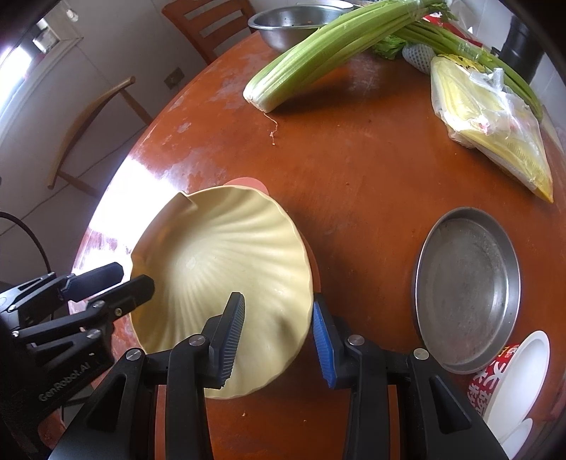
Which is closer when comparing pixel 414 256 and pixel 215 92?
pixel 414 256

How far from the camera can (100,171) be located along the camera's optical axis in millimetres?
650

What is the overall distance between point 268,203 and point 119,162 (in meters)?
0.96

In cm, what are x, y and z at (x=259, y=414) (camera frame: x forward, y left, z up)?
(14.0, 1.6, -14.3)

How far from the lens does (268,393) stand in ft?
0.47

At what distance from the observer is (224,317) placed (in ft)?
0.31

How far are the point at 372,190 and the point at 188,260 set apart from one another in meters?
0.16

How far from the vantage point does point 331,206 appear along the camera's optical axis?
175 mm

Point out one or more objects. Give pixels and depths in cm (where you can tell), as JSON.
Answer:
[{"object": "plastic bag", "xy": [496, 134]}, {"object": "yellow shell-shaped plate", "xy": [219, 254], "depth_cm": 15.2}, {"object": "flat metal pan", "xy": [466, 289]}, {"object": "white dish", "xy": [520, 367]}, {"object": "pink plate", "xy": [247, 181]}]

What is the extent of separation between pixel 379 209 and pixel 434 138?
123 mm

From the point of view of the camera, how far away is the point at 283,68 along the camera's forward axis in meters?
0.16

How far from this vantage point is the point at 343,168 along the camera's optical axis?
18.2 centimetres

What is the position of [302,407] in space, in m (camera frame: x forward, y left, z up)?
(0.137, -0.019, -0.131)

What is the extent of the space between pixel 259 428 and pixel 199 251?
0.521ft

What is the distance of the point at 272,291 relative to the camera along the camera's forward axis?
0.435ft

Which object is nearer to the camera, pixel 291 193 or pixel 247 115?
pixel 291 193

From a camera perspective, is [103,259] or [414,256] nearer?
[414,256]

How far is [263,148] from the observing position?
0.20 m
